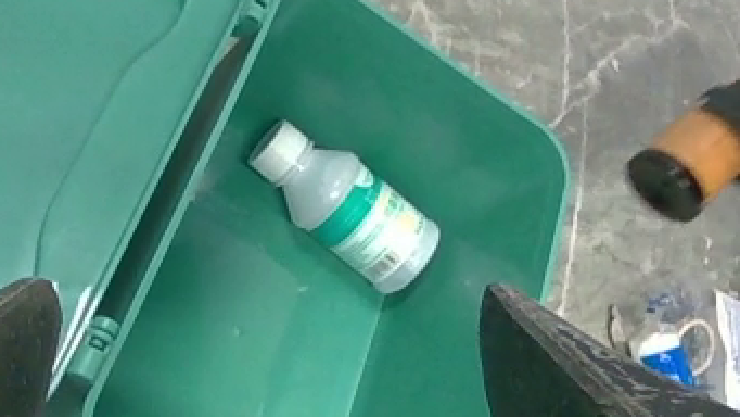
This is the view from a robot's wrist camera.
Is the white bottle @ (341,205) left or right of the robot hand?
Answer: right
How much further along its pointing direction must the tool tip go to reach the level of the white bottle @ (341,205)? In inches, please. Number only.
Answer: 7.2
